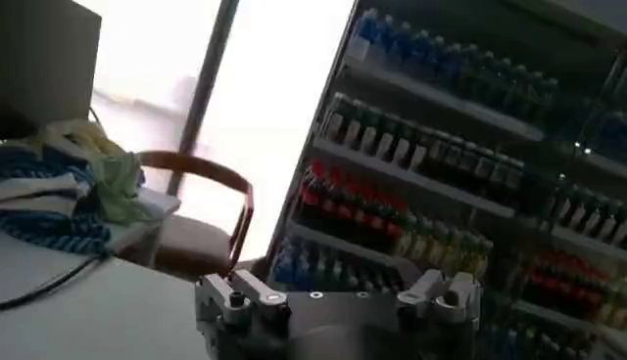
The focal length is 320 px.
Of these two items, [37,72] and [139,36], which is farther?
[139,36]

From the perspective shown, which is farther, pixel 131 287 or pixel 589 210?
pixel 589 210

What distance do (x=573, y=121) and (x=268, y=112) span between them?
1.406 meters

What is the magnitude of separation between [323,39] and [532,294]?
1.608 m

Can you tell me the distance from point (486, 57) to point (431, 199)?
70.9 centimetres

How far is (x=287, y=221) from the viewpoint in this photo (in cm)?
132.1

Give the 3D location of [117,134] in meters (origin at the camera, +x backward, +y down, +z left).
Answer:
(-1.820, -0.281, 1.118)

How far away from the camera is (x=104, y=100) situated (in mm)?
1782

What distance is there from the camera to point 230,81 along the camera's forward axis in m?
1.796

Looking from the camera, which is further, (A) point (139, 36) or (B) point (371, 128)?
(A) point (139, 36)

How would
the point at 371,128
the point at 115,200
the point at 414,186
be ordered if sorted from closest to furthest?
the point at 115,200 < the point at 371,128 < the point at 414,186

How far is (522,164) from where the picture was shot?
1.370 meters

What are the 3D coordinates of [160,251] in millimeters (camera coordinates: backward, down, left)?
(-1246, 263, 597)

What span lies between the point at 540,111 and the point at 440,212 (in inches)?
25.02

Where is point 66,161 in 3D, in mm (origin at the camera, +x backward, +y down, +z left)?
(-667, -46, 517)

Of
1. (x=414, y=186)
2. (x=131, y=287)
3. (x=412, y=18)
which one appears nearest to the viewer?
(x=131, y=287)

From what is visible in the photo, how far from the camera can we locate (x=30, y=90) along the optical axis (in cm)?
68.9

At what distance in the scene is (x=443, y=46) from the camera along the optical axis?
1.290m

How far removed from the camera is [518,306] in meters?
1.365

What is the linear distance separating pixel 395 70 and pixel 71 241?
1.168m

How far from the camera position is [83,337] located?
0.387 metres

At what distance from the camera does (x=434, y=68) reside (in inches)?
51.50

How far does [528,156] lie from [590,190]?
0.295 metres
